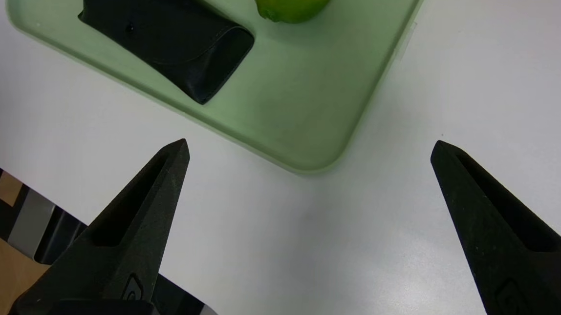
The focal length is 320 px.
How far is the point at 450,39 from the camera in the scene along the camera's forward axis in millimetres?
233

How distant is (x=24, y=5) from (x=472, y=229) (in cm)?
44.2

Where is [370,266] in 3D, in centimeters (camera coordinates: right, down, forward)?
(6.9, 8.4, 24.0)

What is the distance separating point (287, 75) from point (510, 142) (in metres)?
0.17

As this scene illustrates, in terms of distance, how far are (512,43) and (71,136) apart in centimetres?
38.9

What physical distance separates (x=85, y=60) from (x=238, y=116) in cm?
17.2

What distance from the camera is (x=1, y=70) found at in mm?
341

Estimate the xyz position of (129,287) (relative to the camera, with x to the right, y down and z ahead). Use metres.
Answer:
(-0.034, 0.030, 0.071)

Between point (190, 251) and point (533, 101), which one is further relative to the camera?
point (190, 251)

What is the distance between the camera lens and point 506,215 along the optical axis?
79 mm

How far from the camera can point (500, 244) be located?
0.07 m

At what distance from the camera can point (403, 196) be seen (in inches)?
9.32

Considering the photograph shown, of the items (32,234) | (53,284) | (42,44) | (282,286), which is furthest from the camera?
(32,234)

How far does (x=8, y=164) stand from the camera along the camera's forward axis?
1.098 feet

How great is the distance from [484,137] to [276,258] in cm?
18.2

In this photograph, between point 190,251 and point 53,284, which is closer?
point 53,284

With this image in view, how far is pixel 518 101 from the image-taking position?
0.725 ft

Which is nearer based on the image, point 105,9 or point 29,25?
point 105,9

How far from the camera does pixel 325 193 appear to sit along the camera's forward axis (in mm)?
251

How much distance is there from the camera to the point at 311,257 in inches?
9.91

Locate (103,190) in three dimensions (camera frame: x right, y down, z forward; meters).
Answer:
(-0.171, 0.032, 0.304)

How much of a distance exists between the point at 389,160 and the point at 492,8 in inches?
5.14

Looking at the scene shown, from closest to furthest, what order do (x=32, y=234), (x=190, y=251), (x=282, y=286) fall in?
(x=282, y=286) < (x=190, y=251) < (x=32, y=234)
